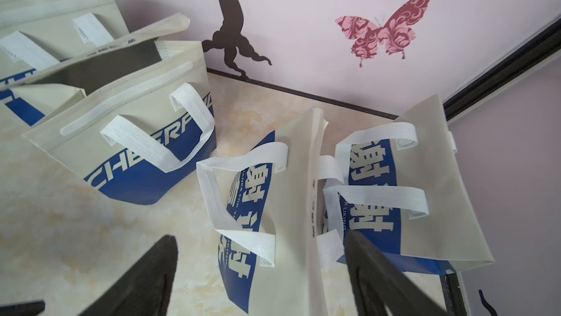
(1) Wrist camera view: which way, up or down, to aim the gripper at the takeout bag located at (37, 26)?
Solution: Up.
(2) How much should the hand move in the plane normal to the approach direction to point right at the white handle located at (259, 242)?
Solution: 0.3 cm left, 9.4 cm down.
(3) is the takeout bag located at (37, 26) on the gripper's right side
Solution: Nope.
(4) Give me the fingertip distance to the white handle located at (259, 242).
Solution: 11.8 cm.
